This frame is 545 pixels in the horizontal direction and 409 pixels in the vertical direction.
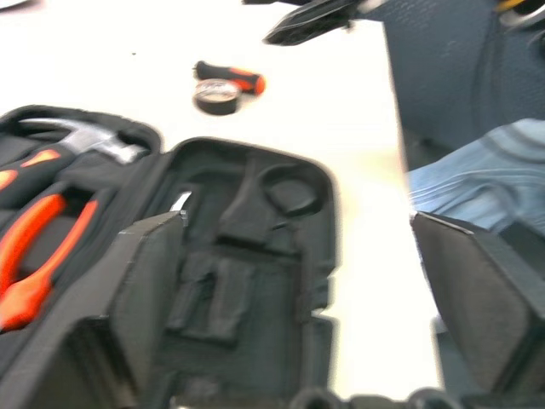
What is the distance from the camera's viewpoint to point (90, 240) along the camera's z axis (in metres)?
0.208

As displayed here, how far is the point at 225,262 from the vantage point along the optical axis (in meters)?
0.216

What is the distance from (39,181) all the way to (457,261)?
26.6 cm

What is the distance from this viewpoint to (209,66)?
40.1 cm

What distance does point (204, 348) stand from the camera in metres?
0.192

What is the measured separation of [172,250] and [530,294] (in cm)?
8.1

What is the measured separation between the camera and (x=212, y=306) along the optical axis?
197 millimetres

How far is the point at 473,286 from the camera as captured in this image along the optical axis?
0.238ft

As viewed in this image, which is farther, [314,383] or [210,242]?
[210,242]

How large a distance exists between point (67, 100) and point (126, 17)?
0.763 feet

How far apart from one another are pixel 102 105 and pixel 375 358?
0.350 m

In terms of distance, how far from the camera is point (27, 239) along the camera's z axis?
0.210 m

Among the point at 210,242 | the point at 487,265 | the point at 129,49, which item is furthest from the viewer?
the point at 129,49

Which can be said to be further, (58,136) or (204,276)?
(58,136)

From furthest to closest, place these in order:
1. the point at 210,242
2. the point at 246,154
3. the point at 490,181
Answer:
1. the point at 490,181
2. the point at 246,154
3. the point at 210,242

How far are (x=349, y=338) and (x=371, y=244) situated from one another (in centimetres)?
8.3

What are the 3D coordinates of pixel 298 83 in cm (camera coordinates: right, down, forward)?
(3.4, -15.8, 43.5)

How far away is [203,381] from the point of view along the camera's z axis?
6.86 inches

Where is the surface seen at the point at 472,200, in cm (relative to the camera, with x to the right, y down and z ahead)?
(41.4, -1.0, 69.3)

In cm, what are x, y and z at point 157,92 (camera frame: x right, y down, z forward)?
(-13.0, -12.9, 38.2)

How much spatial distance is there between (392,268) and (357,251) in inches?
1.15

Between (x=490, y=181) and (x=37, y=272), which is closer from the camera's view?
(x=37, y=272)

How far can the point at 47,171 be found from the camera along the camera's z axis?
0.245 m
